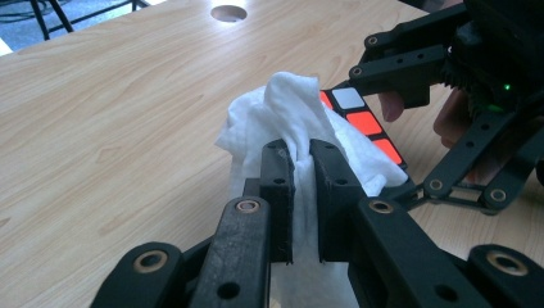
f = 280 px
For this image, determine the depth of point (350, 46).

About 14 in.

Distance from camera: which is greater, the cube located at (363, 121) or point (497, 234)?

Point (497, 234).

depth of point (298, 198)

About 3 in.

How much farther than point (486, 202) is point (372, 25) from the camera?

About 11 in.

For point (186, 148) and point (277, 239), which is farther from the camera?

Point (186, 148).

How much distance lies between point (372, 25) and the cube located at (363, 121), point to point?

About 13 in.

